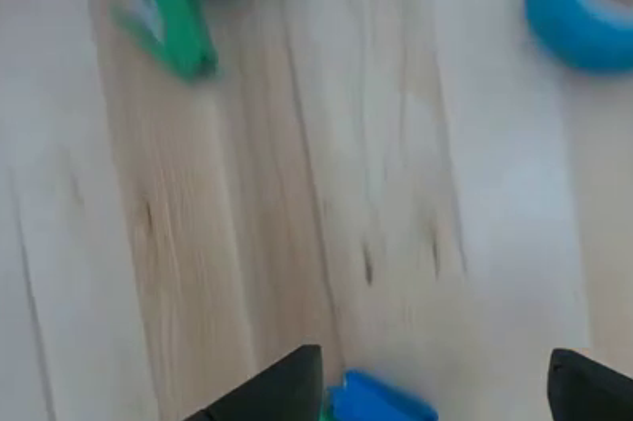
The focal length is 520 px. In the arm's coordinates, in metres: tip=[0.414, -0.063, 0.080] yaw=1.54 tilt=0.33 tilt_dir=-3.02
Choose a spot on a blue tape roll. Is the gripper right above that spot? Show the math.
Blue tape roll: at (608, 39)
Spot straight below the gripper: (427, 319)
Gap right in the picture ≈ 0.058 m
Gap up in the picture ≈ 0.096 m
Picture right, in the arm's axes = (cos(yaw), sin(yaw)) = (cos(1.54), sin(1.54)) = (0.031, 1.000)
Picture up, in the arm's axes = (-sin(yaw), cos(yaw)) = (-1.000, 0.031)
Move = gap right · picture right + gap up · picture up = 0.058 · (0.031, 1.000) + 0.096 · (-1.000, 0.031) = (-0.094, 0.061) m
New position = tip + move = (0.414, -0.063) + (-0.094, 0.061) = (0.320, -0.002) m
Length of the move = √((-0.094)² + 0.061²) = 0.112 m
Lined up (within 0.02 m)? 0.112 ≥ 0.02, so no
